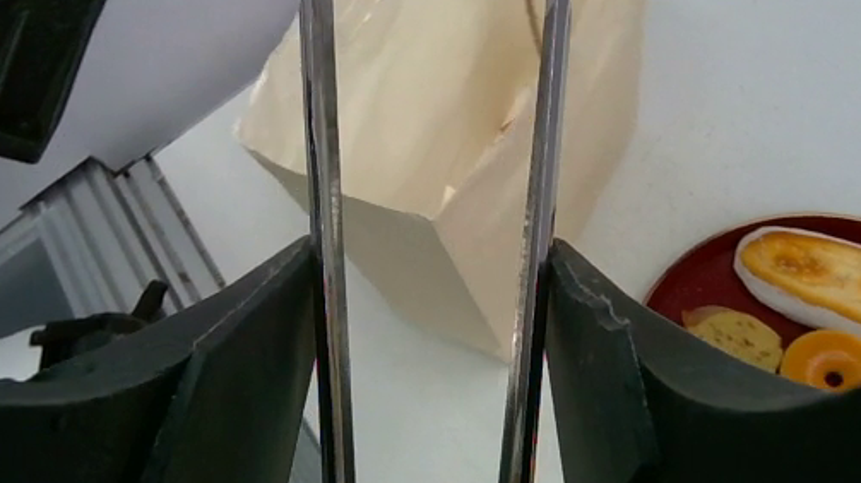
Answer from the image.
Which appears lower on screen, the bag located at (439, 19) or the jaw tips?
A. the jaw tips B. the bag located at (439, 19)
A
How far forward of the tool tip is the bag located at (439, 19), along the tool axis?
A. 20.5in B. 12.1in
B
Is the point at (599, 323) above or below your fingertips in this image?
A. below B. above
A
